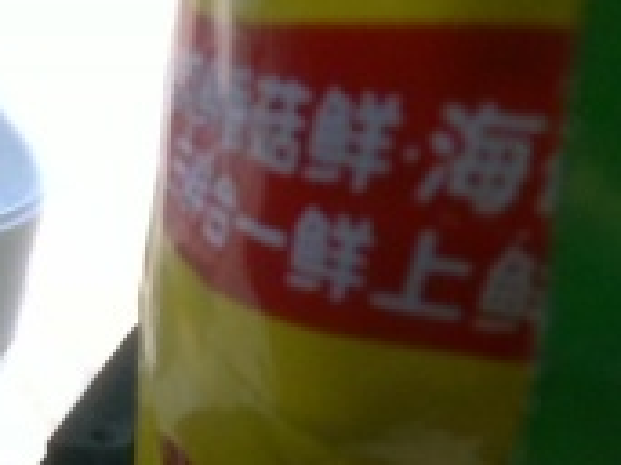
Work out which of the surface at (132, 187) and the surface at (99, 78) is closer to the camera.
=> the surface at (132, 187)
What depth would a depth sensor at the camera report for the surface at (114, 292)? No need to be exact. Don't use digits.
=> twenty-nine centimetres
Compute the depth of the surface at (154, 70) in camera coordinates. No need to be exact. Don't use digits.
=> forty-five centimetres
Which of the surface at (56, 92) or the surface at (56, 310) is the shorter distance from the camera?
=> the surface at (56, 310)
